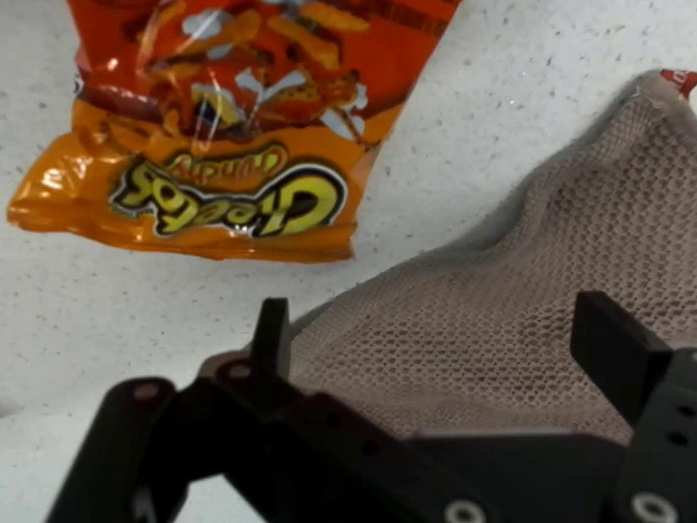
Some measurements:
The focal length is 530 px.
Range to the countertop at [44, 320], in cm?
approximately 24.6 cm
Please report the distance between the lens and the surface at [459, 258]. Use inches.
approximately 9.7 in
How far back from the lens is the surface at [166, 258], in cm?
approximately 23.0 cm
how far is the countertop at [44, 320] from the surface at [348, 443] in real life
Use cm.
approximately 21.7 cm
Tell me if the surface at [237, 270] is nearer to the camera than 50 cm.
yes
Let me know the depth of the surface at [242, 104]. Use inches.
approximately 5.6 in
